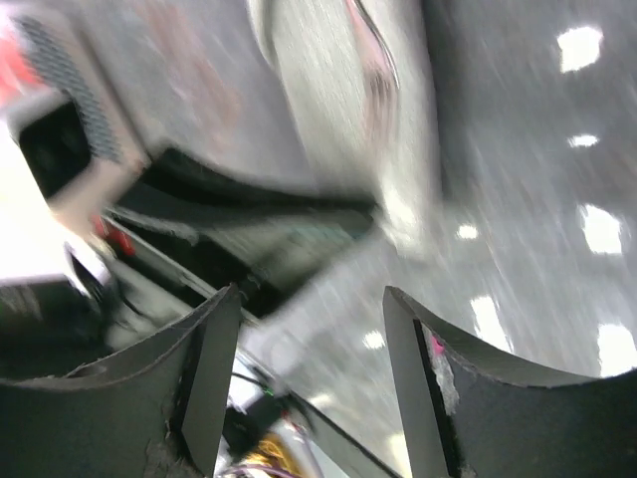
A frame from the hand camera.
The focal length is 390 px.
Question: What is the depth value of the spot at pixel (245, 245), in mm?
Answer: 194 mm from the camera.

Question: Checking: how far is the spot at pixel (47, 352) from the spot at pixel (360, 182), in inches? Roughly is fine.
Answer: Around 8 in, point to point.

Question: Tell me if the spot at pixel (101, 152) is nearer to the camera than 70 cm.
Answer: yes

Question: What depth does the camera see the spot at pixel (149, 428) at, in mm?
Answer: Somewhere near 69 mm.

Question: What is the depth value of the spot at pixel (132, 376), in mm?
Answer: Looks like 67 mm.

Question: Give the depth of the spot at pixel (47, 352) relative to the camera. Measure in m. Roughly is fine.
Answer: Somewhere near 0.21 m.

